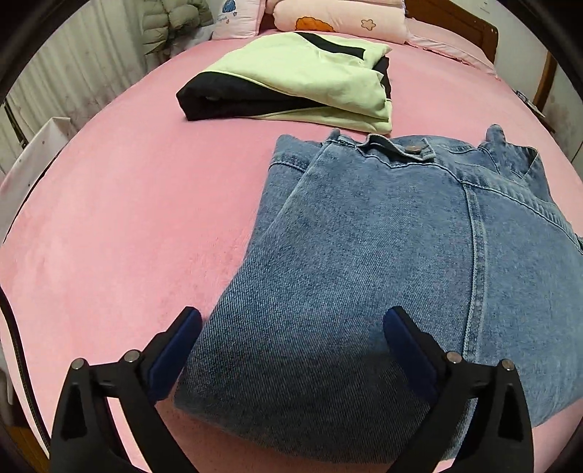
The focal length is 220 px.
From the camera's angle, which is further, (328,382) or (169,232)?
(169,232)

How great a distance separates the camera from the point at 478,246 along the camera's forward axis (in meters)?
0.12

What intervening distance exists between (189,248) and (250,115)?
17.8 cm

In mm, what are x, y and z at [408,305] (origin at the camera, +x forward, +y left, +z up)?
(102, -62, -31)

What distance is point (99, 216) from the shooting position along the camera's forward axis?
0.18 m

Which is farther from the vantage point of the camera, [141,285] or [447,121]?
[447,121]

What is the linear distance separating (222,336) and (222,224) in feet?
0.28

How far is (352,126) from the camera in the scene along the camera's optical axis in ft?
0.68

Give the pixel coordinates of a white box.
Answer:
[32,160]

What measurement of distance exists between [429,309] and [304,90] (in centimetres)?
21.9

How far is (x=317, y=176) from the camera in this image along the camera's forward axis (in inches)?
5.59

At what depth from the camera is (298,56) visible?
0.792 feet

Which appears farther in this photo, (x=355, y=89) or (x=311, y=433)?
(x=355, y=89)

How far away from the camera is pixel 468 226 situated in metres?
0.13

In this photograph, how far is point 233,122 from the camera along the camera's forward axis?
0.748ft

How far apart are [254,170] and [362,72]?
0.16 meters

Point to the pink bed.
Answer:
(127,218)

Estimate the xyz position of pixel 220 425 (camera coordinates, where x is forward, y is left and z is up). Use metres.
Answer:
(0.081, 0.034, -0.089)

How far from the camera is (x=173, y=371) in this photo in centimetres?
7.0

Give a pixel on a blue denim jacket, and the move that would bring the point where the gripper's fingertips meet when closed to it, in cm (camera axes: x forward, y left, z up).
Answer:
(383, 262), offset (-1.4, -5.2, 2.6)
